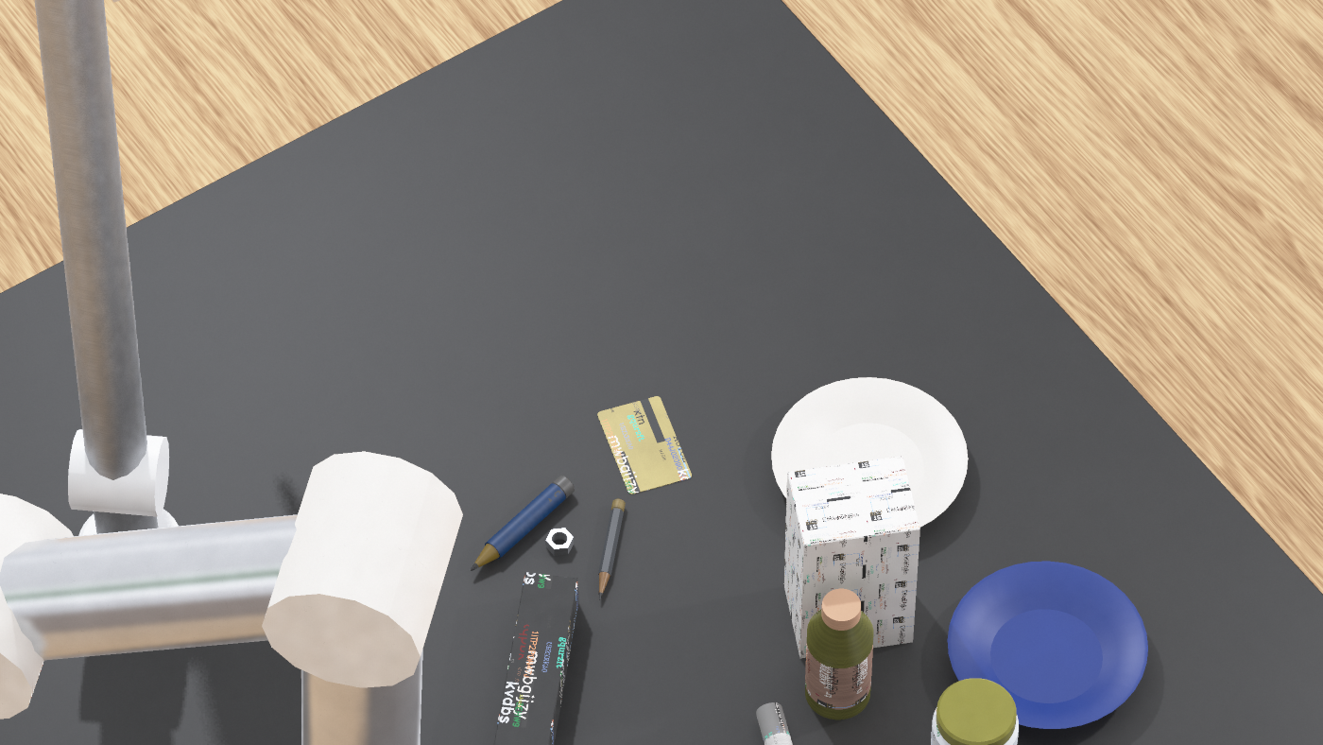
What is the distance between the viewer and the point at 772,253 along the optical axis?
438.1cm

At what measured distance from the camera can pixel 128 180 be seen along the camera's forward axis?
5.518 meters

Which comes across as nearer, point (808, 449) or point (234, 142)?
point (808, 449)

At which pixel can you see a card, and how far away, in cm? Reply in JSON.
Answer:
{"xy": [644, 444], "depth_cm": 426.5}

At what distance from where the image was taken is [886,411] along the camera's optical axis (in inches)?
168.25

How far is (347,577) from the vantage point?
11.139 ft

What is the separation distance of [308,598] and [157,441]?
2.326 feet

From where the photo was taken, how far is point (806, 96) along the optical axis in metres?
4.480

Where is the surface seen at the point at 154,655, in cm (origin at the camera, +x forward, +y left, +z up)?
(414.7, 39.9, -22.3)

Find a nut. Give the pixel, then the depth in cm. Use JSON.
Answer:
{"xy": [557, 536], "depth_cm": 420.8}

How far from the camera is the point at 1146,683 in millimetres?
4129

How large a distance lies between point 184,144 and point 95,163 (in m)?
1.742

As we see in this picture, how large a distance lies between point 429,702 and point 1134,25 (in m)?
1.781

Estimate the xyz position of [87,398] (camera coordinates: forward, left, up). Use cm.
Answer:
(400.4, 43.7, -2.0)

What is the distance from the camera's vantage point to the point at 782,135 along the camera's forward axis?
4.455 metres

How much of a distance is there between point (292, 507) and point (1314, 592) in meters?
0.820

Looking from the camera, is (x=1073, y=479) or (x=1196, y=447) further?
(x=1196, y=447)

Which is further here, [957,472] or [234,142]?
[234,142]

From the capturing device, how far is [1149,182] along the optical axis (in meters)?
5.511
